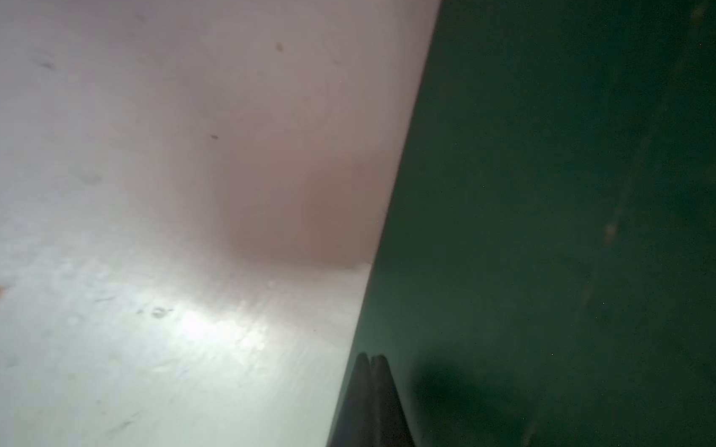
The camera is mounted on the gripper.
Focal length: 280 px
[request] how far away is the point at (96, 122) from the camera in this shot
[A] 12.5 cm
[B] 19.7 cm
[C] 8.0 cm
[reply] C
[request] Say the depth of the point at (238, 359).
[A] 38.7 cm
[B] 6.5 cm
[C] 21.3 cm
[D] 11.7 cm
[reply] D
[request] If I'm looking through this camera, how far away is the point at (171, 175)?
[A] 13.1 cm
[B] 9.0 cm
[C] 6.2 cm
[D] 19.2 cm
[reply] B
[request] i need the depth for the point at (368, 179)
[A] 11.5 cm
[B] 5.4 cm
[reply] A
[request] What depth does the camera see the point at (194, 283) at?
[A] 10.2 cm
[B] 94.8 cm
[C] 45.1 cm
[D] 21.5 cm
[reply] A
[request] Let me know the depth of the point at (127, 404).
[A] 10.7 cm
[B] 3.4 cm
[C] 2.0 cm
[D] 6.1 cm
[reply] A
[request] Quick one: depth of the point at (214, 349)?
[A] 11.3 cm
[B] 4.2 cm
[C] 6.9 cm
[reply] A
